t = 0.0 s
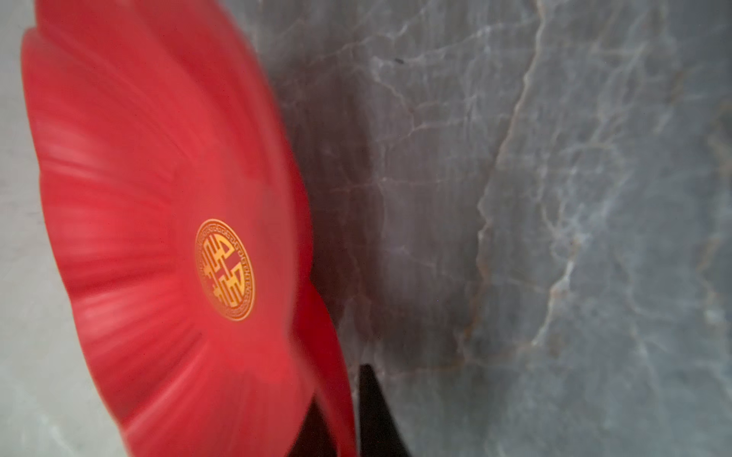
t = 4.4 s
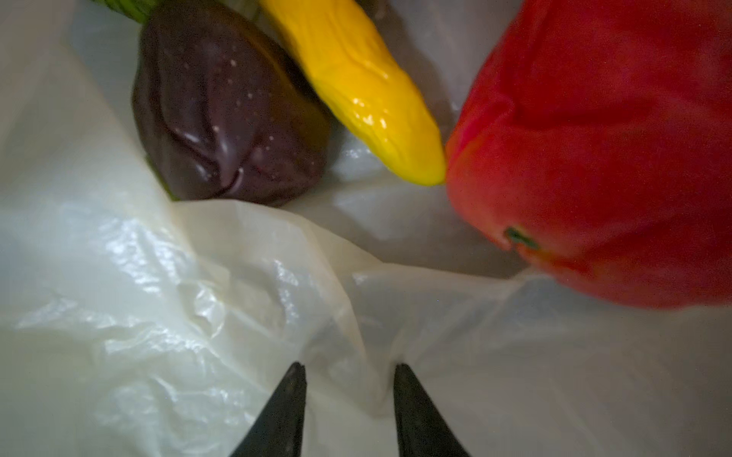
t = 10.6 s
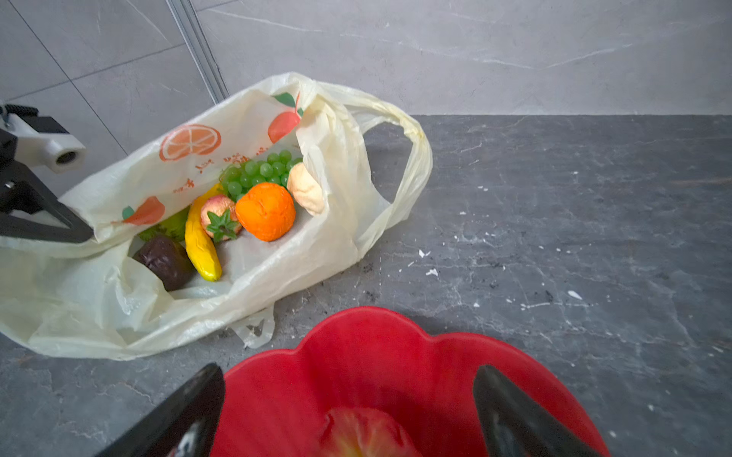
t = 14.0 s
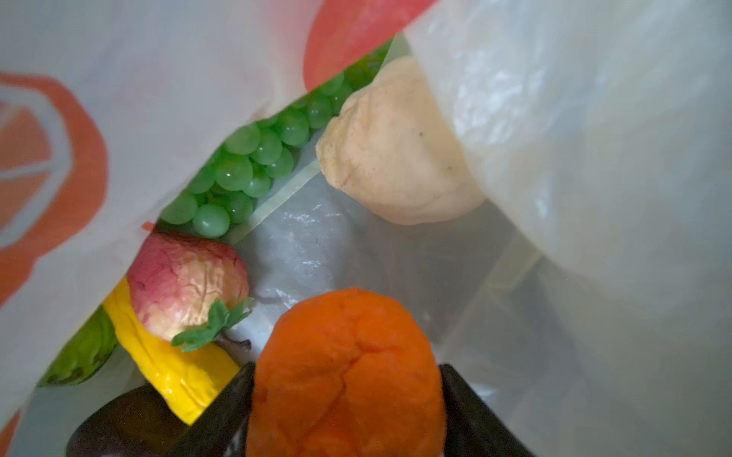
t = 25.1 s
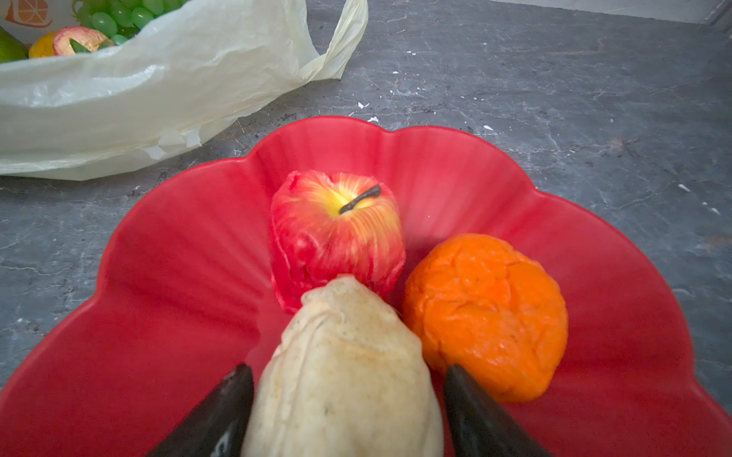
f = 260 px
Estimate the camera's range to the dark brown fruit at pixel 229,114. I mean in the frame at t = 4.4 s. approximately 6.5 cm
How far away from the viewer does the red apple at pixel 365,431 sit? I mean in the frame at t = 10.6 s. approximately 16.6 cm
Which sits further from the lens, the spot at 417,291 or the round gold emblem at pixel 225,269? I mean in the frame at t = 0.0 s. the round gold emblem at pixel 225,269
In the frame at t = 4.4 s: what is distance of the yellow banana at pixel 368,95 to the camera approximately 7.4 cm
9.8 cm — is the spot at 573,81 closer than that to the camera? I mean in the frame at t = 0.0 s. yes
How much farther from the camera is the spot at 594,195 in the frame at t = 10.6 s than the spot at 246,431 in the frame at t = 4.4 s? 16.2 cm
